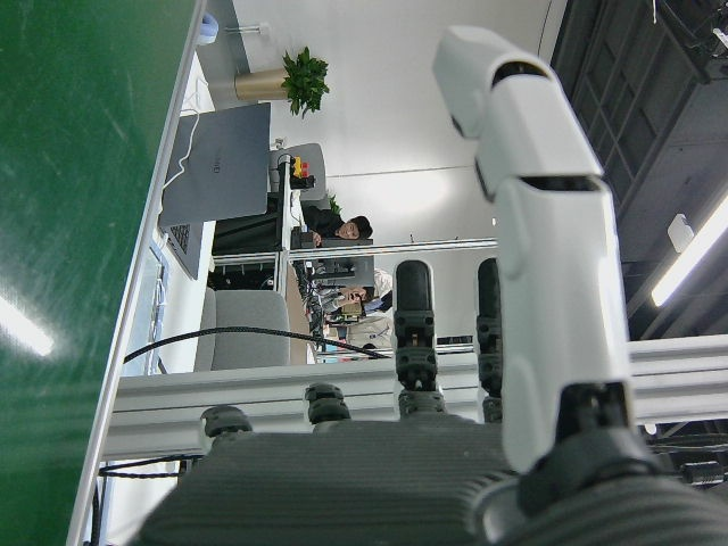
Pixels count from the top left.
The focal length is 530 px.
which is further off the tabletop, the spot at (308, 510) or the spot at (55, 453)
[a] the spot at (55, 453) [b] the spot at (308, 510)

b

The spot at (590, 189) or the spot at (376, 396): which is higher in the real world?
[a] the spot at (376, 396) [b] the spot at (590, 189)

b

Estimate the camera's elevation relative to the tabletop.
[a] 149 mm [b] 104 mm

a

